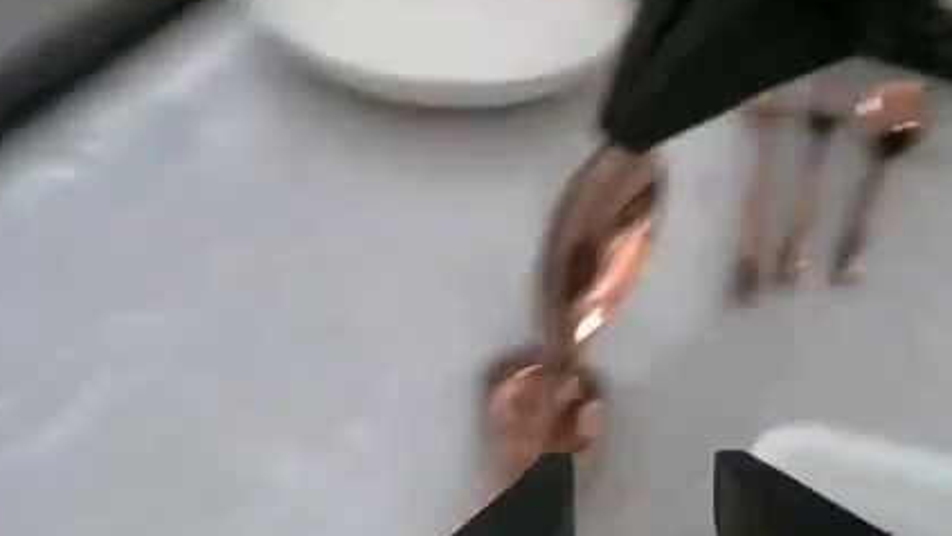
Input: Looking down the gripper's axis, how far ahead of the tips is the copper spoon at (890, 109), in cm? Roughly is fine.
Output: 32 centimetres
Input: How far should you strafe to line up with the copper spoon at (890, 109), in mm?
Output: 155 millimetres to the right
